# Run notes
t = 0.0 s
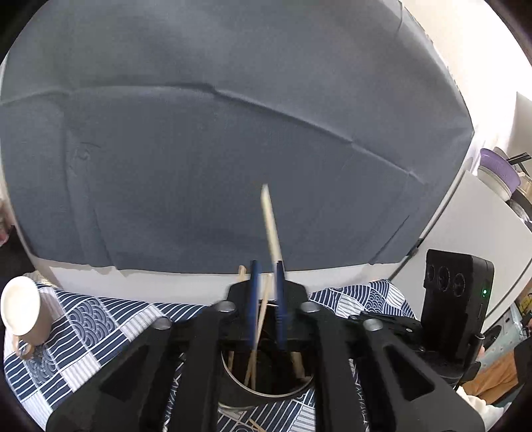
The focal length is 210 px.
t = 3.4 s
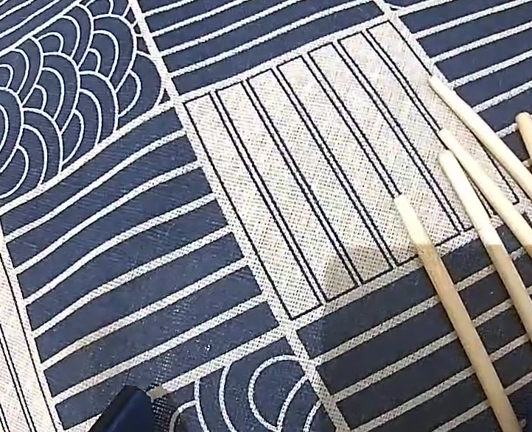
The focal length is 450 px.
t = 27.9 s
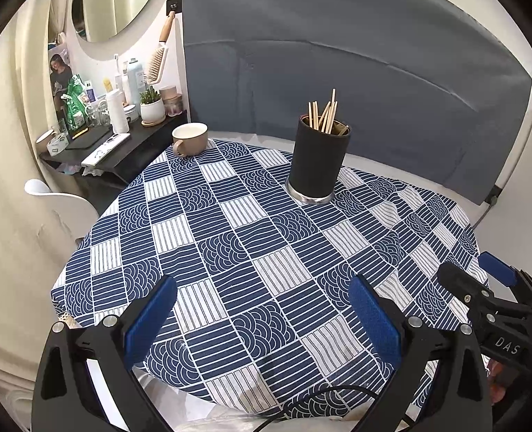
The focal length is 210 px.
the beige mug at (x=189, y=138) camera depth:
49.7 cm
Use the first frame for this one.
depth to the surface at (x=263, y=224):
33.3 cm
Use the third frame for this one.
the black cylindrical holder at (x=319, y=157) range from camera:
38.2 cm
